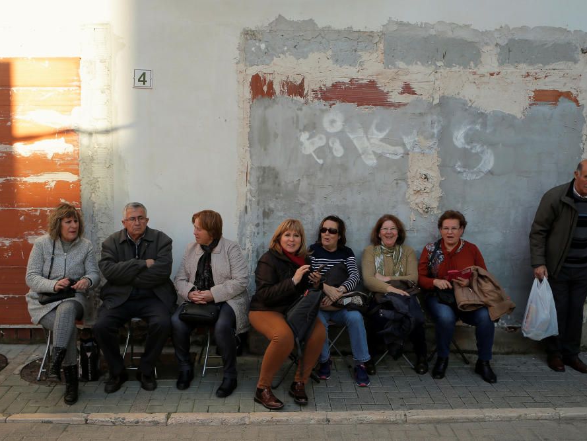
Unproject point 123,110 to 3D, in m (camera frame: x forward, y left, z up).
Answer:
(5.24, 1.70, 1.10)

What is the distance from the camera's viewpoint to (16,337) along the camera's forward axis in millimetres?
5456

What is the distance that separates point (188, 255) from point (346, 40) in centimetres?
265

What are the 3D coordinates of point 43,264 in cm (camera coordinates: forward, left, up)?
(468, 221, -39)

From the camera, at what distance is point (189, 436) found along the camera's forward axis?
3818 mm

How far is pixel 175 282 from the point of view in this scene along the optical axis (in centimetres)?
491

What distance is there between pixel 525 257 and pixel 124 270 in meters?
4.03

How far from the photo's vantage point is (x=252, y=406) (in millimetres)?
4213

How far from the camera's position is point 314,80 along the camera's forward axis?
5266 millimetres

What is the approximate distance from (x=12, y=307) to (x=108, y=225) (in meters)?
1.30

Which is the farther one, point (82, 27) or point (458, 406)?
point (82, 27)

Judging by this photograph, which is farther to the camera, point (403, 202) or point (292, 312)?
point (403, 202)

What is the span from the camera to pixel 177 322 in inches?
182

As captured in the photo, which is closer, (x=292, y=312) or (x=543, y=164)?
(x=292, y=312)

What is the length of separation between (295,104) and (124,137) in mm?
1749

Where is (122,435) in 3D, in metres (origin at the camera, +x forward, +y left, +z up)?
(3.83, 1.24, -1.56)

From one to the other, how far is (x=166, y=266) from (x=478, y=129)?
3.39 m

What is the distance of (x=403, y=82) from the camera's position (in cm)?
527

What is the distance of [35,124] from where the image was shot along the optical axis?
526 centimetres

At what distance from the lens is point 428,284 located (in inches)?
195

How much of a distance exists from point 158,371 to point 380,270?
2.32 m
